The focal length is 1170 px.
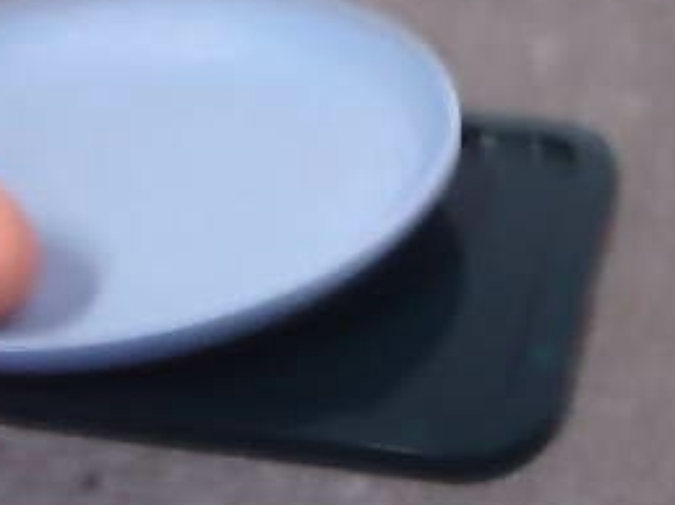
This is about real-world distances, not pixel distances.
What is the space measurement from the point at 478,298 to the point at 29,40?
0.192m

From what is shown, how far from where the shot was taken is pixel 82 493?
28.6 centimetres

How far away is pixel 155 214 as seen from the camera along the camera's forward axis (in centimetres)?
37.0

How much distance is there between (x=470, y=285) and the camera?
0.337m

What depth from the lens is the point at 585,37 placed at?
1.582ft

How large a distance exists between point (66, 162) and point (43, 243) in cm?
4.3

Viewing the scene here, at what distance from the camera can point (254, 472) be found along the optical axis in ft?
0.941

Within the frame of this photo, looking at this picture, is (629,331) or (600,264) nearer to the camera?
(629,331)

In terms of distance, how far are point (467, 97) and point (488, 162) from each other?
0.186ft

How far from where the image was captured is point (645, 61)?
46.1 cm

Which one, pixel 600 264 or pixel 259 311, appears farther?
pixel 600 264

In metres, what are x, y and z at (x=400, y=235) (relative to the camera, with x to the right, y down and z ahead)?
(0.016, -0.004, 0.312)

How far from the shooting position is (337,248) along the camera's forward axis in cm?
34.6

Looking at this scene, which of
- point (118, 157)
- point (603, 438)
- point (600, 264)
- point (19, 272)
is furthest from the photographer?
point (118, 157)

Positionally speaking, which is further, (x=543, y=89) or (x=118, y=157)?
(x=543, y=89)

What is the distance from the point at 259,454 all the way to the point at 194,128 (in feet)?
0.484

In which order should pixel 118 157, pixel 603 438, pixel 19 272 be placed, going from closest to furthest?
pixel 603 438, pixel 19 272, pixel 118 157

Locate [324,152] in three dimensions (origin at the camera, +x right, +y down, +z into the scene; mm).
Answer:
(-4, -32, 383)

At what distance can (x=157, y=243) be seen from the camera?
1.173 ft

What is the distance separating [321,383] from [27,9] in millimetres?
198

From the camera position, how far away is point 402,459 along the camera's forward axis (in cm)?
27.8

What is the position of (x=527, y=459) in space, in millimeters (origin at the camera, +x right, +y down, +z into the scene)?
(45, 50, 280)

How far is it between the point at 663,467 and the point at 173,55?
236 mm
